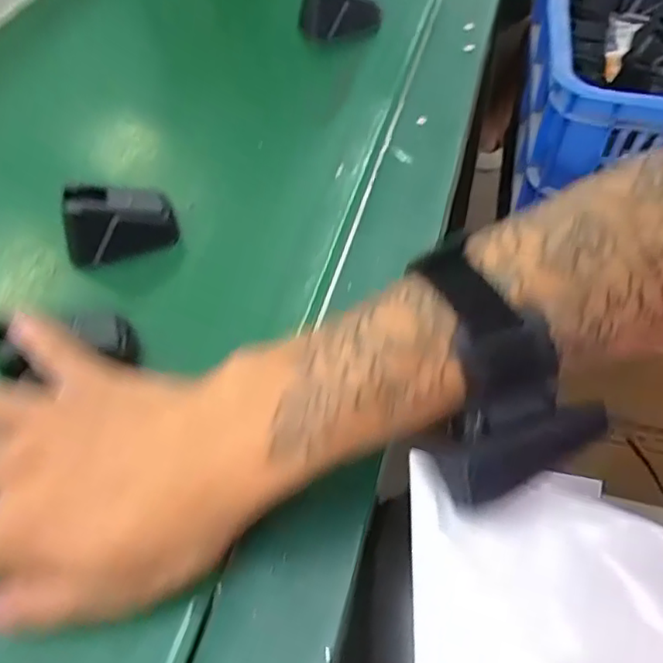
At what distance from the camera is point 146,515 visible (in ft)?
0.74

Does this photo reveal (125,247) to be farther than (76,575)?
Yes

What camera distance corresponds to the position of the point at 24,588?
9.20 inches

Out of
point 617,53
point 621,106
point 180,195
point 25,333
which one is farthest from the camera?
point 180,195

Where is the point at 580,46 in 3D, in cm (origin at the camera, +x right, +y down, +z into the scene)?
(29.0, -33.2, 69.4)

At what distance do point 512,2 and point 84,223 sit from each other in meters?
0.69

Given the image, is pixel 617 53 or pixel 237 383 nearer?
pixel 237 383

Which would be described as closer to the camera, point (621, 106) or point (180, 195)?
point (621, 106)

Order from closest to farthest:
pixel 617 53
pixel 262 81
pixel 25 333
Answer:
1. pixel 25 333
2. pixel 617 53
3. pixel 262 81

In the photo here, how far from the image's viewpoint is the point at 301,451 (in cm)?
21.9

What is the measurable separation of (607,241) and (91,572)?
0.758ft

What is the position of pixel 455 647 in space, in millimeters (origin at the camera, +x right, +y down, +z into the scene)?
(48, 121, 228)

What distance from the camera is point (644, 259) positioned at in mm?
215

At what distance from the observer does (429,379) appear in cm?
21.9

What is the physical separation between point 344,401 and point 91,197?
0.23m

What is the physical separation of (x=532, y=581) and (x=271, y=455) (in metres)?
0.12

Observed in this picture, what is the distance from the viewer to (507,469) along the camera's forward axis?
0.25 meters

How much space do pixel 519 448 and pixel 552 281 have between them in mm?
73

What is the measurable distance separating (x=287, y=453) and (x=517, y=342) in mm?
94

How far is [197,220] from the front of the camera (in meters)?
1.26

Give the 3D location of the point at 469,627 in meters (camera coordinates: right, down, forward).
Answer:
(0.054, 0.115, 0.231)

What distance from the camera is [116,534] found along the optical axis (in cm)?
22.8

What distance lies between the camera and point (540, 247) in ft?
0.74
